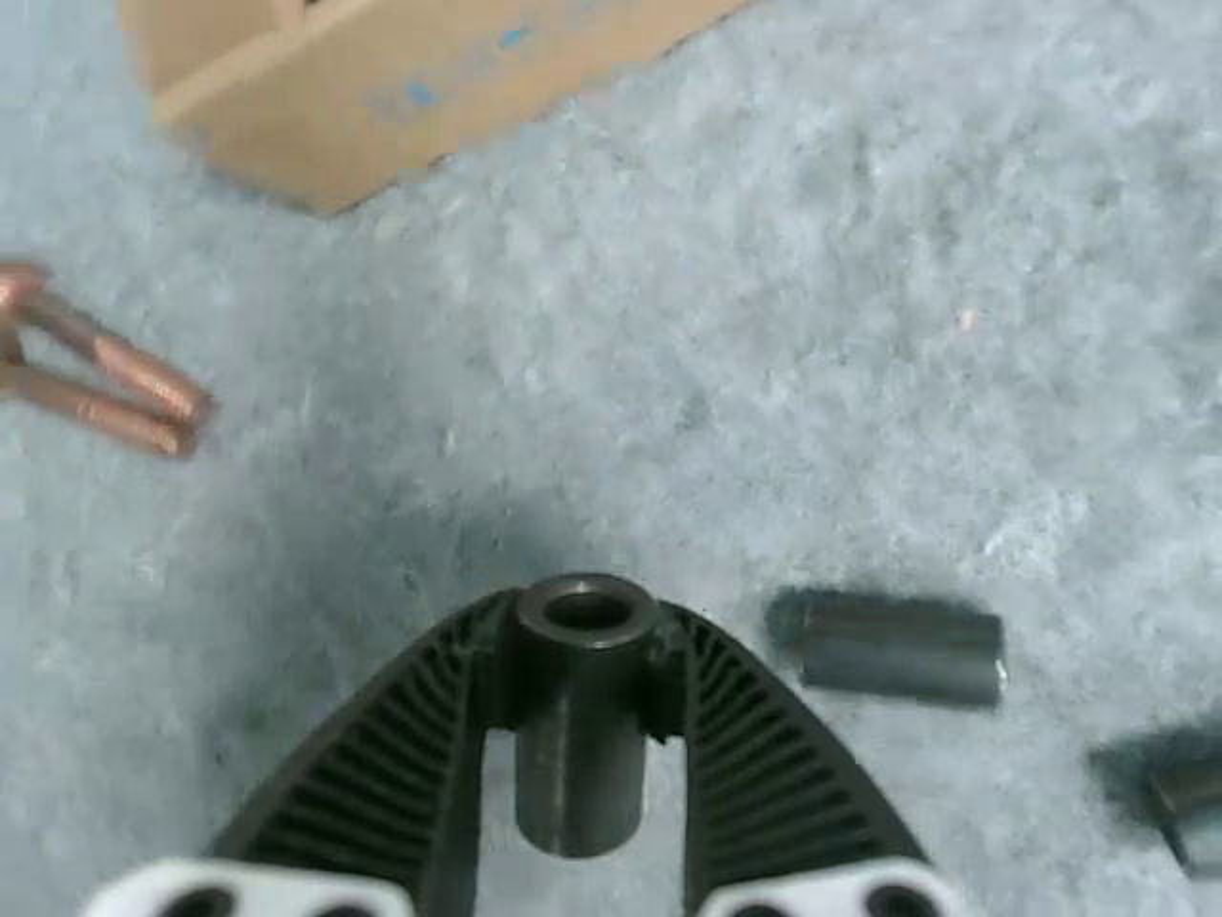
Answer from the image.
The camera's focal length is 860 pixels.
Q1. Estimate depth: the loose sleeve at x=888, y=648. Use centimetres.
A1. Looks like 15 cm.

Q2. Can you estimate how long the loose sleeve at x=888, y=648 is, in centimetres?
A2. 3 cm end to end.

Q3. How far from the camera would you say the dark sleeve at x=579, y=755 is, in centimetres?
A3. It's roughly 11 cm from the lens.

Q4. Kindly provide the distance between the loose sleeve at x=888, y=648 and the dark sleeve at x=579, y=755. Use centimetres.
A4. My estimate is 6 cm.

